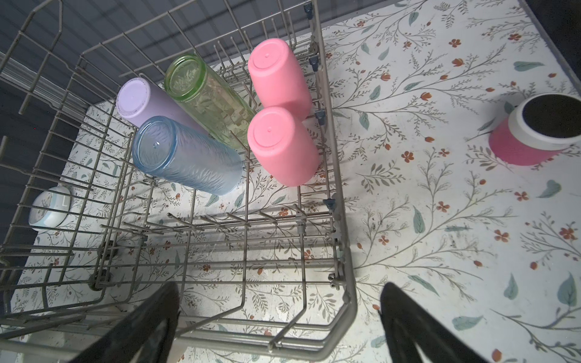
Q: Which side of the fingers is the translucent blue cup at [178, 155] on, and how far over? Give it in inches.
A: left: 4.5 inches
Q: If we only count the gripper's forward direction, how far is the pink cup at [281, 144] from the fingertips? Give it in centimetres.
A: approximately 14.8 centimetres
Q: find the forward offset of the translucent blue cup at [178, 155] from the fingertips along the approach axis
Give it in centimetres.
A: approximately 15.9 centimetres
